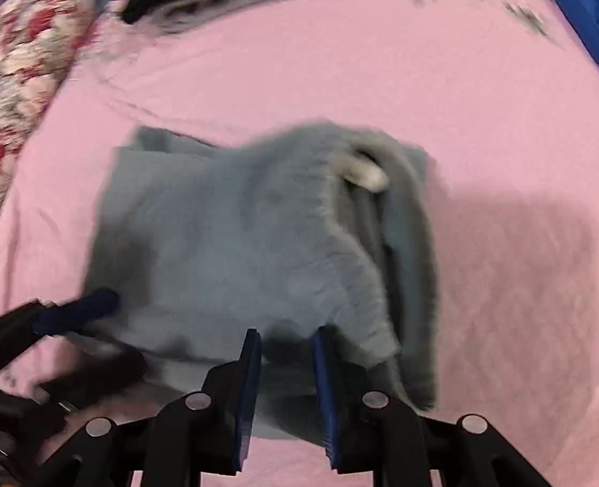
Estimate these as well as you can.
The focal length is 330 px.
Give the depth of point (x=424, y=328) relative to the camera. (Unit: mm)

About 124mm.

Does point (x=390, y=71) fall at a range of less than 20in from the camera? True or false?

True.

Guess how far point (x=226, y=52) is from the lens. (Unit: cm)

About 27.7cm.

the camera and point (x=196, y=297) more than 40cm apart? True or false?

False.

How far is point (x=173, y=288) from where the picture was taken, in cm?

About 17.1cm.

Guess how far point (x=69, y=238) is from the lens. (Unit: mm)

About 265mm.

